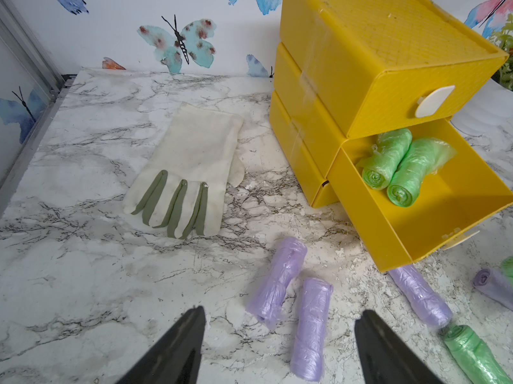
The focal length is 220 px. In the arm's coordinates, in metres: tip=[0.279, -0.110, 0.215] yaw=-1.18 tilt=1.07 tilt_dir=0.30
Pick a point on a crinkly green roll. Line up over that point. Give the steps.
Crinkly green roll: at (393, 141)
Going straight down, the gripper lands at: (252, 338)
Error right in the image: about 0.172 m
Error up in the image: about 0.210 m
Image right, in the arm's axes = (cos(yaw), sin(yaw)) = (cos(-1.18), sin(-1.18)) = (0.381, -0.925)
Image up, in the arm's axes = (-sin(yaw), cos(yaw)) = (0.925, 0.381)
Move = error right * image right + error up * image up = 0.172 * (0.381, -0.925) + 0.210 * (0.925, 0.381) = (0.260, -0.079) m
Target = tip + move = (0.279, -0.110) + (0.260, -0.079) = (0.539, -0.189) m
Length of the move = sqrt(0.260^2 + (-0.079)^2) = 0.272 m
Lined up before the move (within 0.02 m)? 0.272 >= 0.02, so no
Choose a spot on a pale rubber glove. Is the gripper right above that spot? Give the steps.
Pale rubber glove: at (177, 189)
Going straight down, the gripper lands at: (252, 338)
Error right in the image: about -0.130 m
Error up in the image: about 0.184 m
Image right, in the arm's axes = (cos(yaw), sin(yaw)) = (cos(-1.18), sin(-1.18)) = (0.381, -0.925)
Image up, in the arm's axes = (-sin(yaw), cos(yaw)) = (0.925, 0.381)
Move = error right * image right + error up * image up = -0.130 * (0.381, -0.925) + 0.184 * (0.925, 0.381) = (0.121, 0.190) m
Target = tip + move = (0.279, -0.110) + (0.121, 0.190) = (0.400, 0.080) m
Length of the move = sqrt(0.121^2 + 0.190^2) = 0.225 m
Lined up (within 0.02 m)? 0.225 >= 0.02, so no
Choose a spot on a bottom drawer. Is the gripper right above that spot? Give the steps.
Bottom drawer: at (316, 188)
Going straight down, the gripper lands at: (252, 338)
Error right in the image: about 0.081 m
Error up in the image: about 0.175 m
Image right, in the arm's axes = (cos(yaw), sin(yaw)) = (cos(-1.18), sin(-1.18)) = (0.381, -0.925)
Image up, in the arm's axes = (-sin(yaw), cos(yaw)) = (0.925, 0.381)
Move = error right * image right + error up * image up = 0.081 * (0.381, -0.925) + 0.175 * (0.925, 0.381) = (0.193, -0.008) m
Target = tip + move = (0.279, -0.110) + (0.193, -0.008) = (0.472, -0.118) m
Length of the move = sqrt(0.193^2 + (-0.008)^2) = 0.193 m
Lined up (within 0.02 m)? 0.193 >= 0.02, so no
